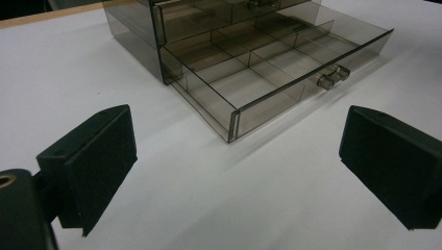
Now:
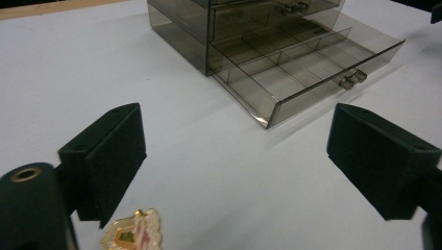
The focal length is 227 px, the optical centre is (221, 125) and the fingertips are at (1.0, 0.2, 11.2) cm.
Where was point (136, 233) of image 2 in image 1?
out of view
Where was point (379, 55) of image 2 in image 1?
[363, 48]
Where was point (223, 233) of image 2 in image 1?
out of view
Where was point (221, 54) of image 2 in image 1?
[176, 59]
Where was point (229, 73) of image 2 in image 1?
[187, 80]
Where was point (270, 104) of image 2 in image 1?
[228, 114]
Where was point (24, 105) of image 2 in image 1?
out of view
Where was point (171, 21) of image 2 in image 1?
[128, 28]
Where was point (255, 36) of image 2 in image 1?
[225, 38]
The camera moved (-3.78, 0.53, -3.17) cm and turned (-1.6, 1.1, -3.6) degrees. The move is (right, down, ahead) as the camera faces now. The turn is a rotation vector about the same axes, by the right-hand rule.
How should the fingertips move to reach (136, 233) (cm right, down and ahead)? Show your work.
Same point in image 1: out of view, so can't triangulate
Depth by eye ~ 12.7 cm
Right of the camera = (x - centre x) * depth / focal length = (136 - 221) * 12.7 / 227 = -4.8 cm
Down from the camera = (y - centre y) * depth / focal length = (233 - 125) * 12.7 / 227 = 6.0 cm
Offset = (right, down, depth) - fingertips = (-4.8, 6.0, 12.7) - (1.0, 0.2, 11.2) = (-5.8, 5.8, 1.5) cm
Would the fingertips close on that exact spot? no
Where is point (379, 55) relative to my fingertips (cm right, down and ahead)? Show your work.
Same point in image 1: (363, 48)
Lens distortion: small
Without the rotation = (363, 48) rotated by (1.6, -1.1, 3.6) degrees = (363, 51)
Shift in x = 363 - 379 = -16 px
Pixels from centre = 363 - 221 = 142 px
Depth = (focal length * move right - pixels from centre * move ahead) / shift = (227 * (-3.78) - 142 * (-3.17)) / (-16) = (-858.06 - (-450.14)) / (-16) = -407.92 / (-16) = 25.5 cm
Right of the camera ~ 18.0 cm
Down from the camera ~ -7.9 cm
Offset = (right, down, depth) - fingertips = (18.0, -7.9, 25.5) - (1.0, 0.2, 11.2) = (17.0, -8.1, 14.3) cm
Would the fingertips close on that exact spot? no
